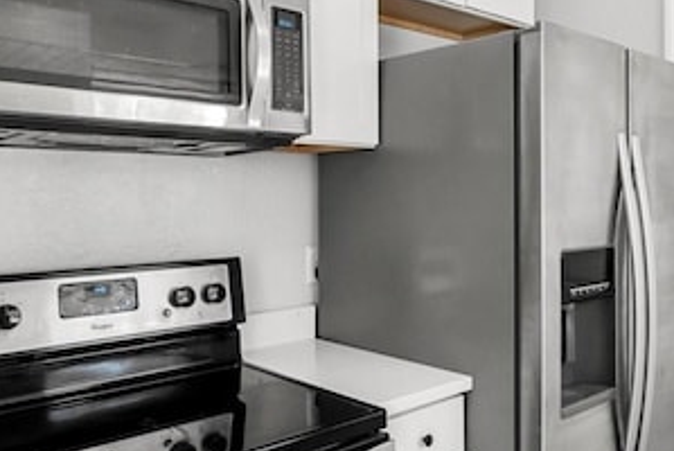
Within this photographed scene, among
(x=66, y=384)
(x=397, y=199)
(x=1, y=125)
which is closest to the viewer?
(x=1, y=125)

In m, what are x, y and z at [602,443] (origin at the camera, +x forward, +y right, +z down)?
(1.84, 0.68, 0.56)

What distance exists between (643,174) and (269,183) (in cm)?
107

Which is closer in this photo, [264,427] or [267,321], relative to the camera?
[264,427]

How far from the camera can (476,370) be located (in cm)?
181

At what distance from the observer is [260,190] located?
2176 mm

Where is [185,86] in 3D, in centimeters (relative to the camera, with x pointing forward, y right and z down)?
(154, -32, -29)

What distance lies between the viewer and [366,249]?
209 cm

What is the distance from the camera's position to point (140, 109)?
1.45 meters

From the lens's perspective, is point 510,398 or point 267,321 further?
point 267,321

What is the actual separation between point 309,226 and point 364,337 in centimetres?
39

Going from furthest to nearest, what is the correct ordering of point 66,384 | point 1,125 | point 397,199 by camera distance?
point 397,199 > point 66,384 > point 1,125

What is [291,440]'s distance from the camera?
1383 mm

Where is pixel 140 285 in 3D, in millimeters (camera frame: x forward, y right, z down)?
(1829, -484, 147)

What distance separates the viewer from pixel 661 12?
7.91 ft

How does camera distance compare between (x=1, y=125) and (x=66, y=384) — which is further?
(x=66, y=384)

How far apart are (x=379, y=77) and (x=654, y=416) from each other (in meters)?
1.23

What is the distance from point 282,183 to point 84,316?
735mm

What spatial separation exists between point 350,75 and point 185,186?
21.6 inches

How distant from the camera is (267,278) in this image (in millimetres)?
2196

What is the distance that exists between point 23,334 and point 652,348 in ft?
5.13

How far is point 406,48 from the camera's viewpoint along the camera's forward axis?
275 cm

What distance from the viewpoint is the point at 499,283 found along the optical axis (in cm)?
173
